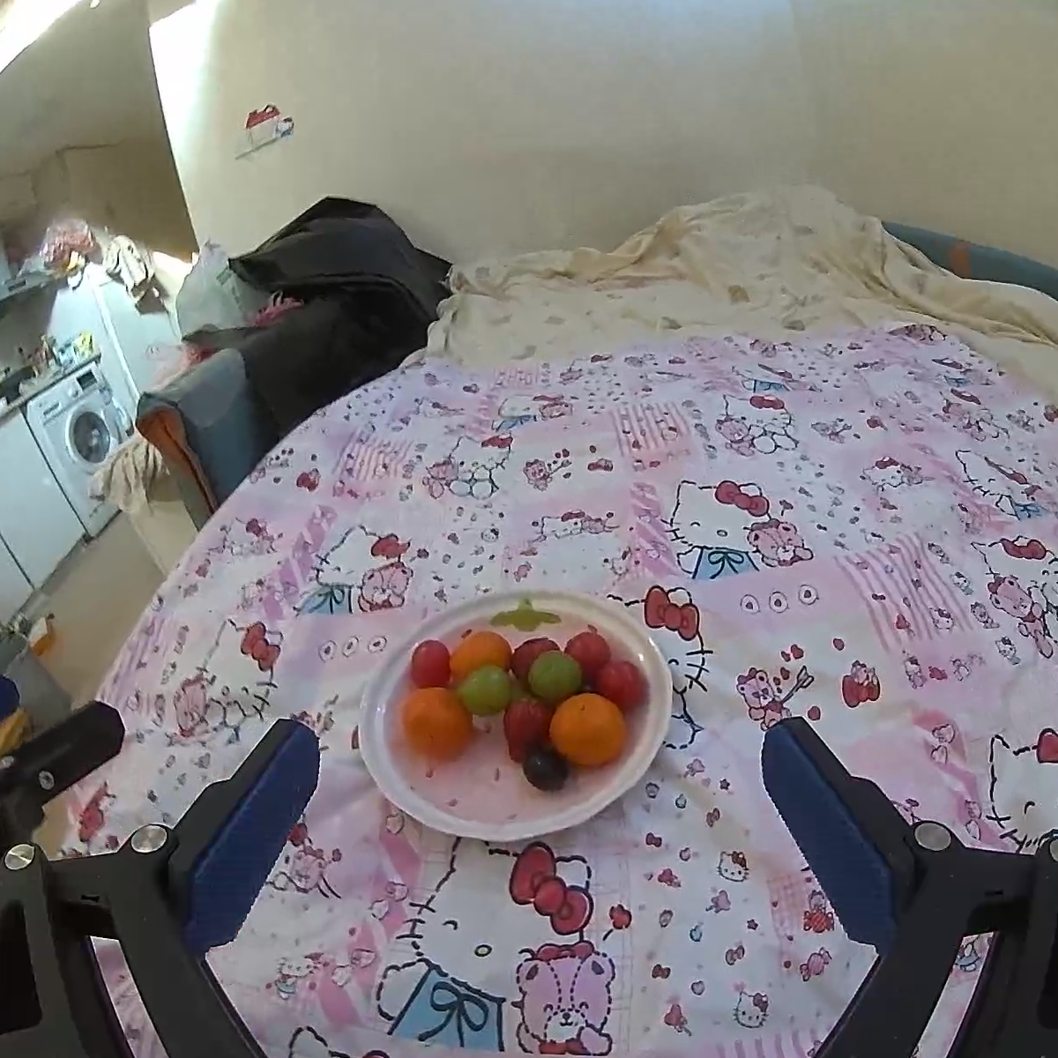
[INFO] distant one of the plate at pixel x=471, y=796, the cream blanket at pixel x=779, y=263: cream blanket
[INFO] the orange at pixel x=588, y=724_width (millimeters): 44
